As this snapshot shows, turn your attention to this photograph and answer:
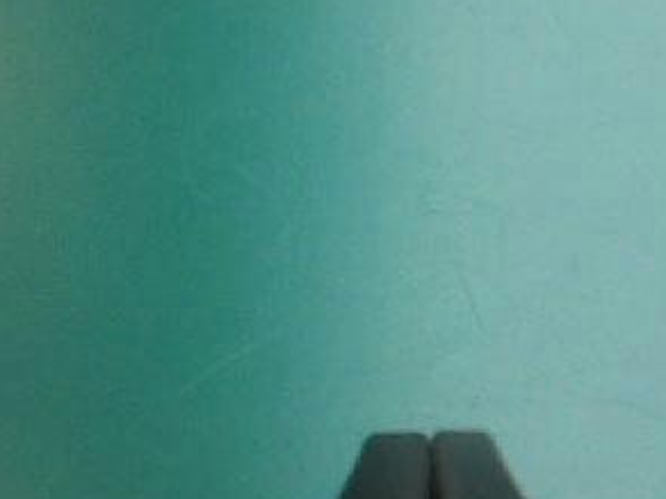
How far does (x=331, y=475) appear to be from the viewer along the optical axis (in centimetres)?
30.7

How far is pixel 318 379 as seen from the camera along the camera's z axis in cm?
31.7

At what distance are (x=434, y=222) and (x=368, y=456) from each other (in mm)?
229

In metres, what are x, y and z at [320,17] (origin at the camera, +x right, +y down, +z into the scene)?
(-0.004, -0.075, 0.362)

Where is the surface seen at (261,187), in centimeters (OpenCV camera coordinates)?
(-2.1, -1.9, 33.9)

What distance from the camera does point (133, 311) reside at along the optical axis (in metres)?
0.325

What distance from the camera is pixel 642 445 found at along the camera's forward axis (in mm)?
309

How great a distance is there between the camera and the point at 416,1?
364mm

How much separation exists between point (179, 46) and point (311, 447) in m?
0.134

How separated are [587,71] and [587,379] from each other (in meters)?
0.102

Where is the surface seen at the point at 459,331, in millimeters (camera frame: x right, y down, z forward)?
(36, 24, 322)

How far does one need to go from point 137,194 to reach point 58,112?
0.037 meters

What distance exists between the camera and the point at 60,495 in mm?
306

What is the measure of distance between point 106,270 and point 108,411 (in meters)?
0.041

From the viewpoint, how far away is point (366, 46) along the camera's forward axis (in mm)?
357

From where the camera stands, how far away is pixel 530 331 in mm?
321

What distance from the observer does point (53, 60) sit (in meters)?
0.356

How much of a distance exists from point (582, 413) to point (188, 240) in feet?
0.406
